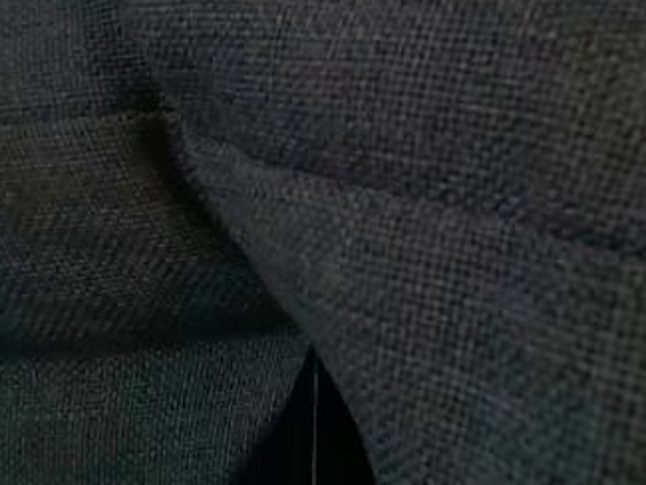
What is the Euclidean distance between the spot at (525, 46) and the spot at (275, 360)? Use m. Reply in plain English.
The straight-line distance between the spot at (525, 46) and the spot at (275, 360) is 0.048 m.
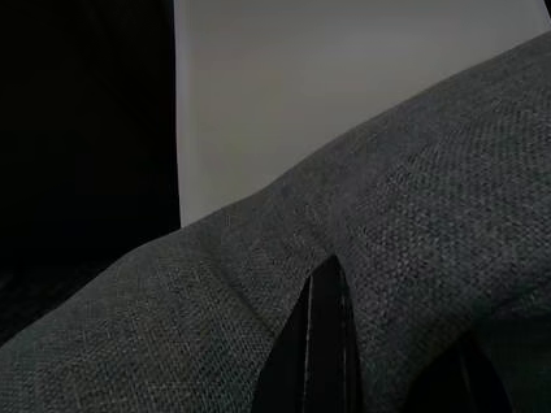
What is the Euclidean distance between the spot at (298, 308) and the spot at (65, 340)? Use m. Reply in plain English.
The straight-line distance between the spot at (298, 308) and the spot at (65, 340) is 0.048 m.
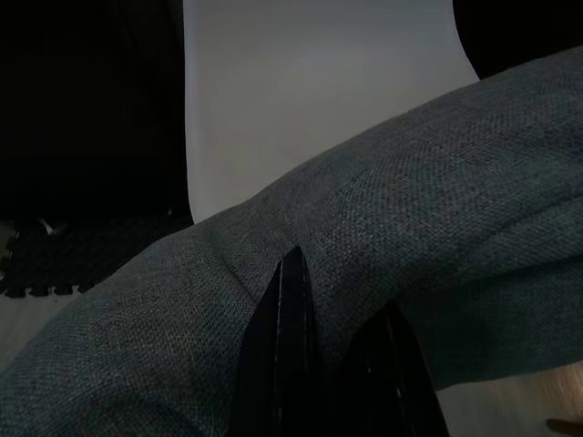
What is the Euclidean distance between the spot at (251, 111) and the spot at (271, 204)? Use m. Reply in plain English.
The straight-line distance between the spot at (251, 111) and the spot at (271, 204) is 0.437 m.
